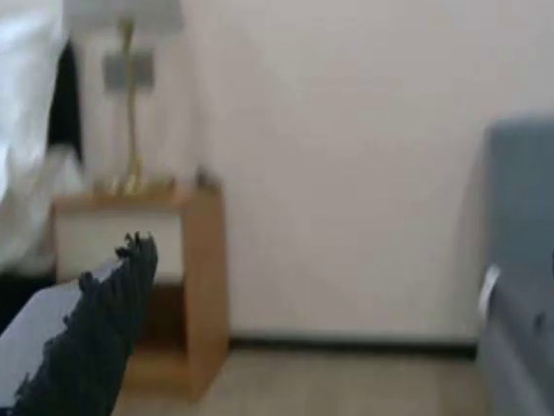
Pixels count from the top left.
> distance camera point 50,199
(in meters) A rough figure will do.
about 1.4 meters
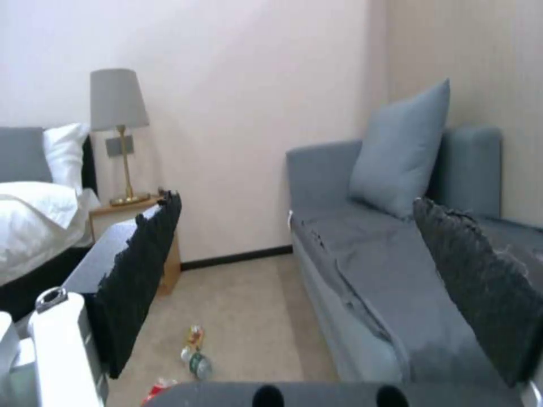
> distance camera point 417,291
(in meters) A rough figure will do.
about 0.7 meters
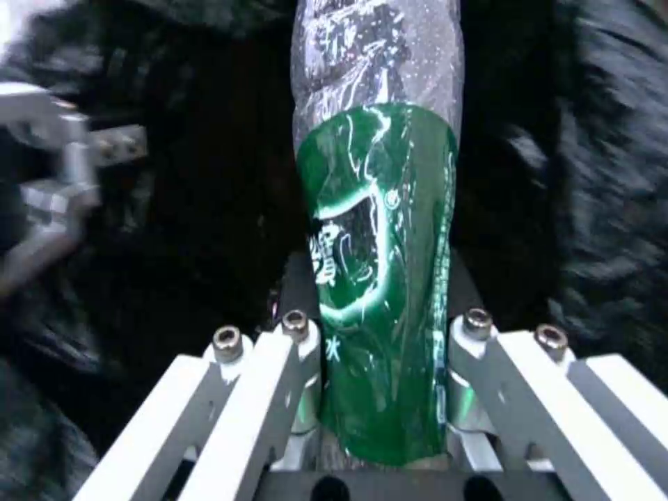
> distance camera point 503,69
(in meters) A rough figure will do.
about 0.2 meters
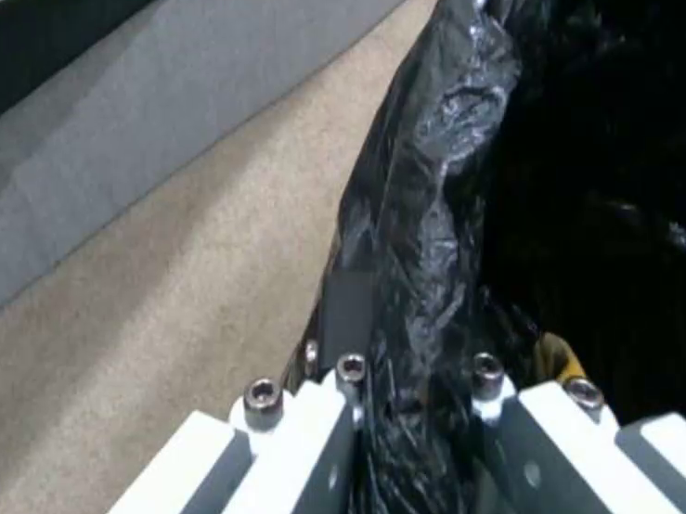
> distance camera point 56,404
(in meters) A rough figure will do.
about 0.4 meters
